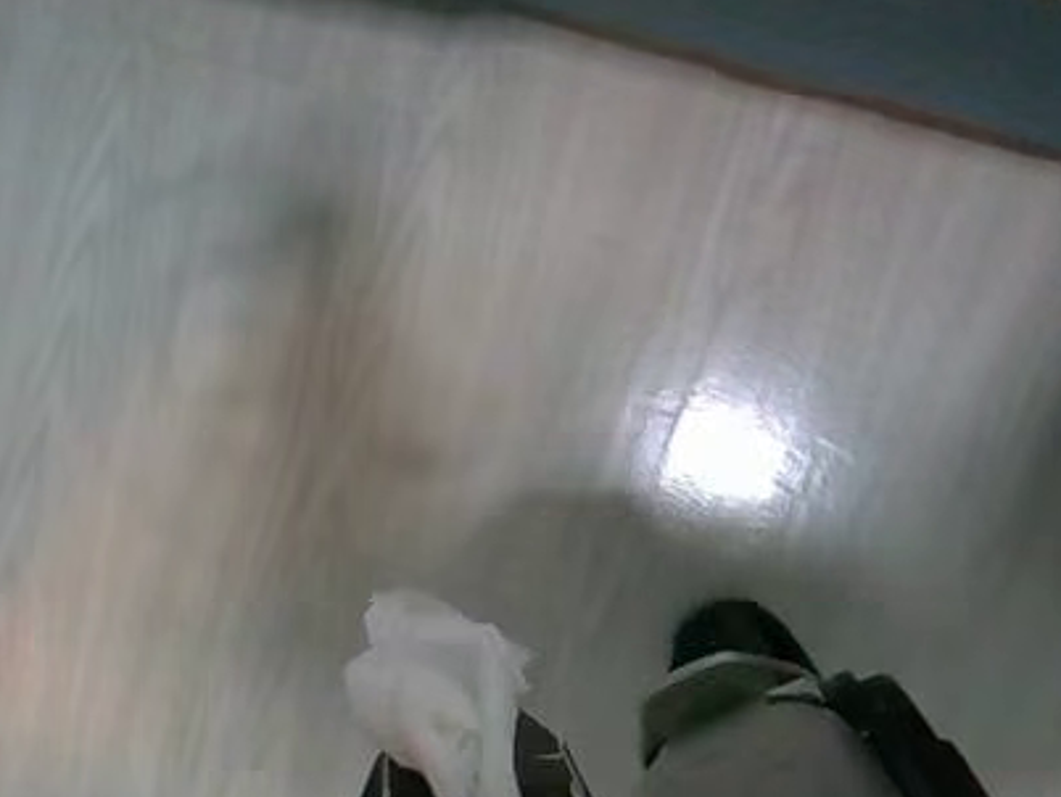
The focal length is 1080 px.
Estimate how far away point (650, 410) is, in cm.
57.3
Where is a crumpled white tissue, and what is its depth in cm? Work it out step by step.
Position in the image: (439, 698)
Opposite edges: (408, 767), (525, 685)
Apparent size = √((525 - 408)² + (767 - 685)²) = 143 px
Real size ≈ 1.3 cm
Depth = focal length × real size / apparent size = 1080 × 1.3 / 143 = 9.8 cm
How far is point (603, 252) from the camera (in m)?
0.56
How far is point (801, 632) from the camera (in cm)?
57.9
